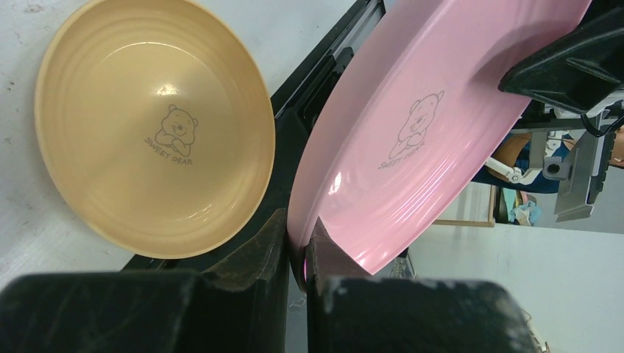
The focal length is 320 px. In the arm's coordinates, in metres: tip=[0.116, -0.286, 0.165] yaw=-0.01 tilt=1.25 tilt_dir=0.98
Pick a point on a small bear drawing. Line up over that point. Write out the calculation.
Small bear drawing: pixel (176, 134)
Going straight down, the gripper lands at: (126, 205)
Gap right in the picture ≈ 0.038 m
Gap up in the picture ≈ 0.057 m
Picture right, in the arm's axes = (cos(yaw), sin(yaw)) = (cos(-0.01), sin(-0.01)) = (1.000, -0.010)
Picture up, in the arm's axes = (-sin(yaw), cos(yaw)) = (0.010, 1.000)
Move = gap right × picture right + gap up × picture up = 0.038 × (1.000, -0.010) + 0.057 × (0.010, 1.000) = (0.039, 0.057) m
Target = tip + move = (0.116, -0.286) + (0.039, 0.057) = (0.155, -0.229) m
Distance to move = √(0.039² + 0.057²) = 0.069 m
Lined up already (within 0.02 m)? 0.069 ≥ 0.02, so no
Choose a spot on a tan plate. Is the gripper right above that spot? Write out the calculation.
Tan plate: pixel (154, 112)
Going straight down, the gripper lands at: (126, 205)
Gap right in the picture ≈ 0.018 m
Gap up in the picture ≈ 0.071 m
Picture right, in the arm's axes = (cos(yaw), sin(yaw)) = (cos(-0.01), sin(-0.01)) = (1.000, -0.010)
Picture up, in the arm's axes = (-sin(yaw), cos(yaw)) = (0.010, 1.000)
Move = gap right × picture right + gap up × picture up = 0.018 × (1.000, -0.010) + 0.071 × (0.010, 1.000) = (0.019, 0.071) m
Target = tip + move = (0.116, -0.286) + (0.019, 0.071) = (0.135, -0.215) m
Distance to move = √(0.019² + 0.071²) = 0.073 m
Lined up (within 0.02 m)? 0.073 ≥ 0.02, so no
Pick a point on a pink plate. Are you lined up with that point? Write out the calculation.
Pink plate: pixel (419, 117)
Going straight down, the gripper lands at: (126, 205)
Gap right in the picture ≈ 0.046 m
Gap up in the picture ≈ 0.051 m
Picture right, in the arm's axes = (cos(yaw), sin(yaw)) = (cos(-0.01), sin(-0.01)) = (1.000, -0.010)
Picture up, in the arm's axes = (-sin(yaw), cos(yaw)) = (0.010, 1.000)
Move = gap right × picture right + gap up × picture up = 0.046 × (1.000, -0.010) + 0.051 × (0.010, 1.000) = (0.047, 0.051) m
Target = tip + move = (0.116, -0.286) + (0.047, 0.051) = (0.163, -0.235) m
Distance to move = √(0.047² + 0.051²) = 0.069 m
Lined up (within 0.02 m)? 0.069 ≥ 0.02, so no
